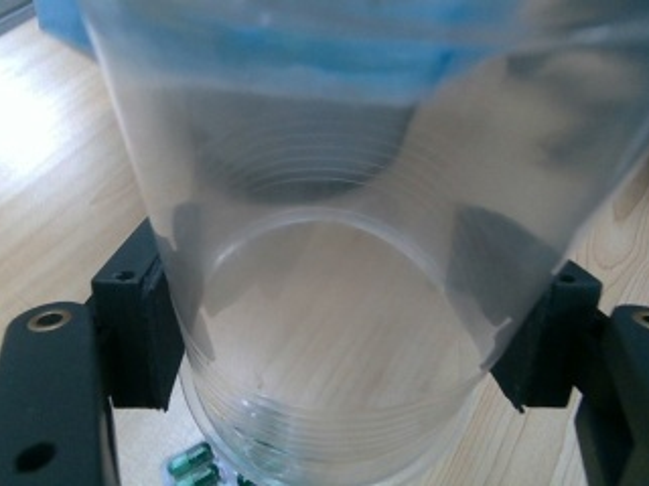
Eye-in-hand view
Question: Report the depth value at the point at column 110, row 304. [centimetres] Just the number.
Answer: 7.4

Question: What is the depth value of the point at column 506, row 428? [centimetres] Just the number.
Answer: 22.2

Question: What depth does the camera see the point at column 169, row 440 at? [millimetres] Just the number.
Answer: 209

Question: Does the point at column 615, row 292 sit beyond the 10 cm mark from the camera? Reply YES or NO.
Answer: YES

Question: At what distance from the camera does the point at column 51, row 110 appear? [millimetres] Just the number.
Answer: 324

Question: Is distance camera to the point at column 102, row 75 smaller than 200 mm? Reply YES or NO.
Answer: NO

